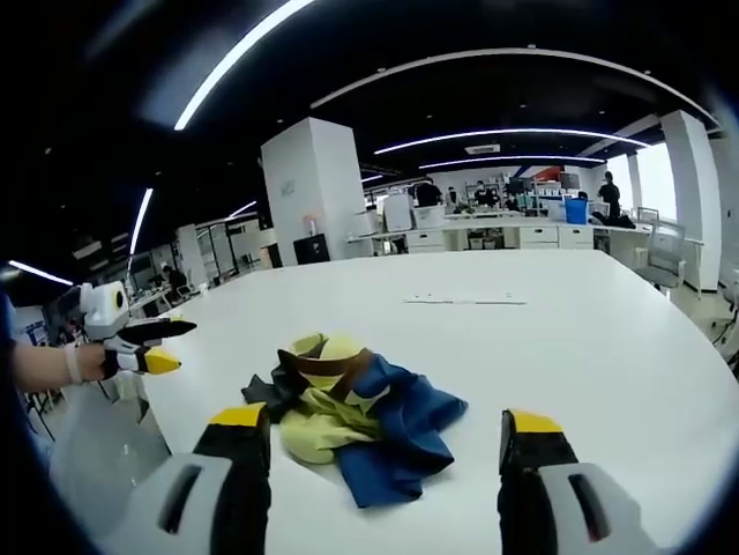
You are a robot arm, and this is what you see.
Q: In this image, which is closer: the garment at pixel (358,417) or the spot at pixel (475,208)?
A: Pretty sure it's the garment at pixel (358,417).
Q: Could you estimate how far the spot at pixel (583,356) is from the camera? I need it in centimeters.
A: I'd say 25.5 centimeters.
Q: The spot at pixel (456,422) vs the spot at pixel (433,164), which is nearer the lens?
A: The spot at pixel (456,422) is in front.
